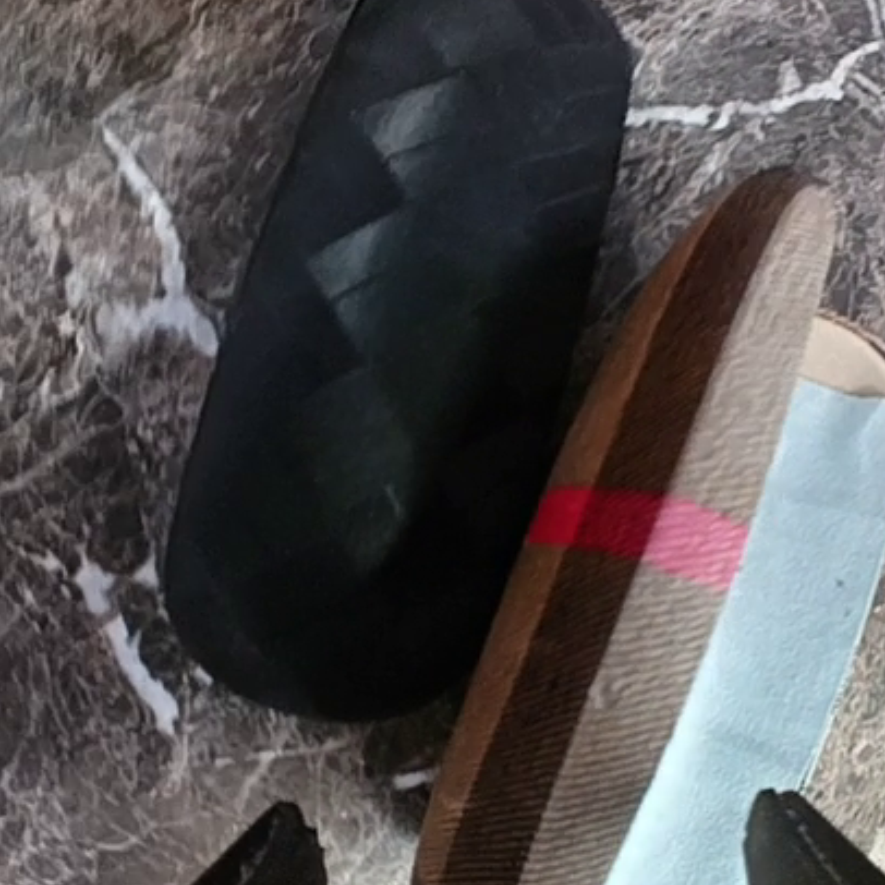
The pale blue cloth near (x=759, y=711), left of the hand or right of it? Answer: Right
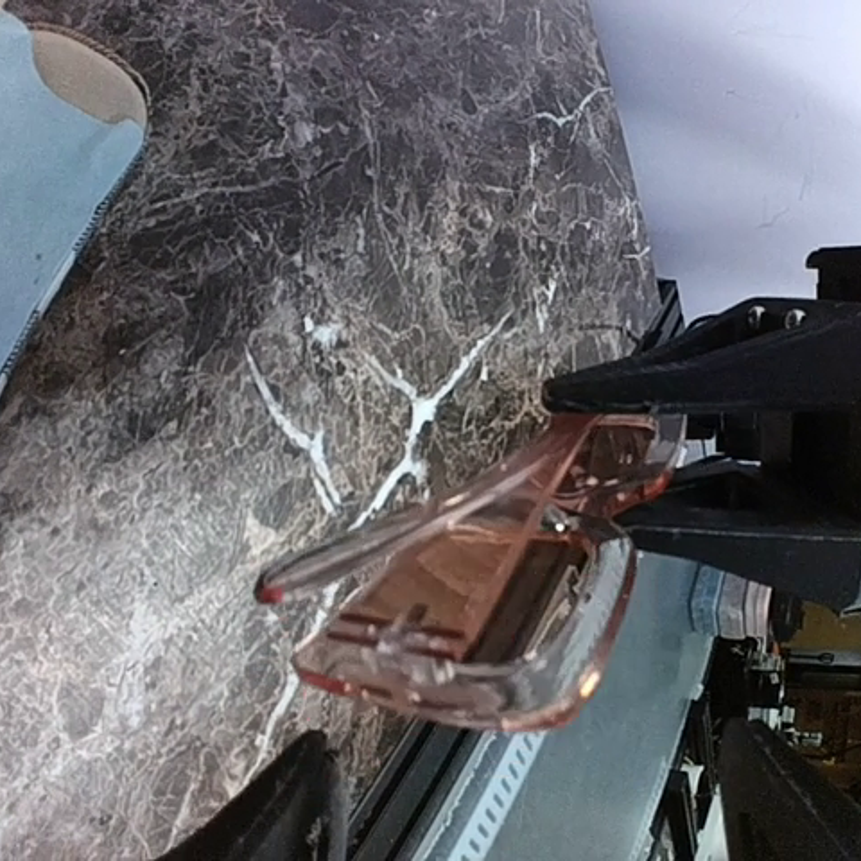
The pale blue cloth near (x=43, y=162), left of the hand or right of it? Answer: Left
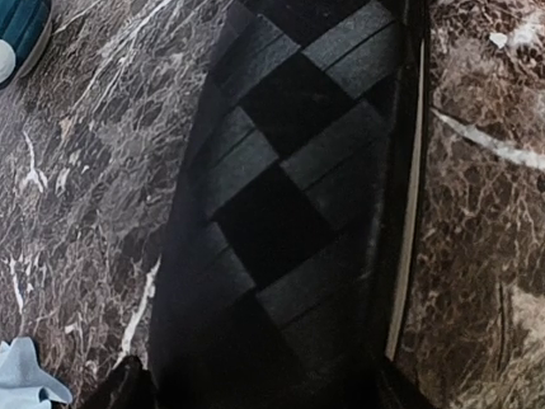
The pale-blue cloth near (x=20, y=391), left of the hand or right of it? Answer: Left
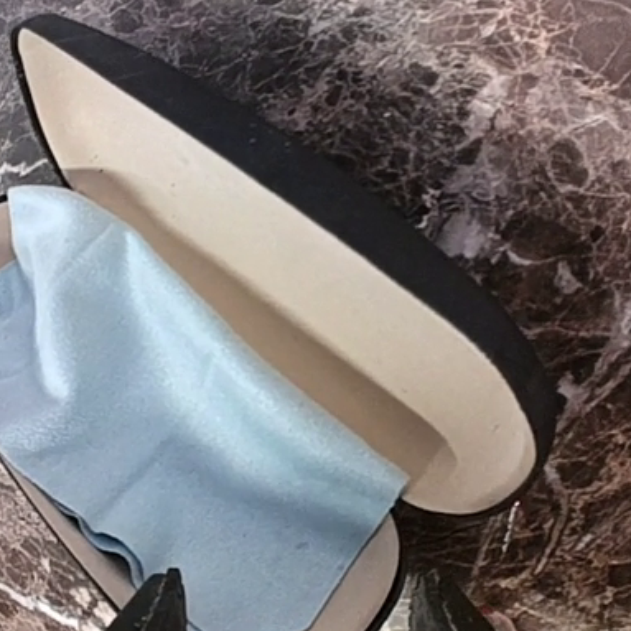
The blue cloth near (x=116, y=391), left of the hand or right of it? Answer: Left
